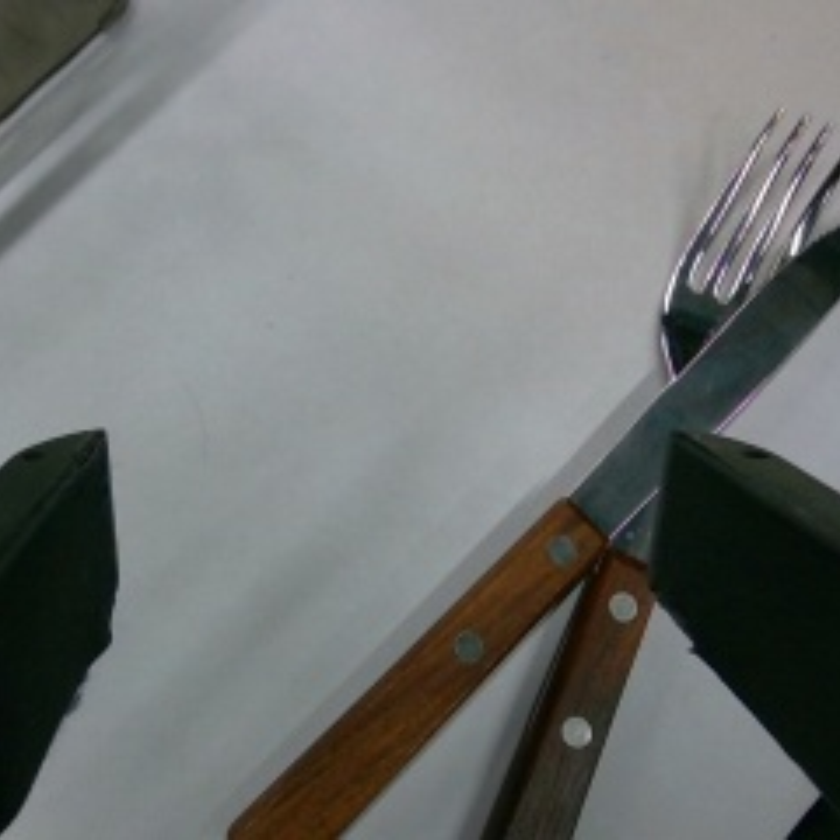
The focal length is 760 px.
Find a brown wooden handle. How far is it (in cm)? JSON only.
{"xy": [316, 796], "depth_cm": 15.0}
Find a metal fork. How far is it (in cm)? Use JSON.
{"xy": [708, 288], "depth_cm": 17.7}
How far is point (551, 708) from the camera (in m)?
0.154
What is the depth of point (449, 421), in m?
0.172
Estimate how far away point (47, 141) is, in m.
0.186
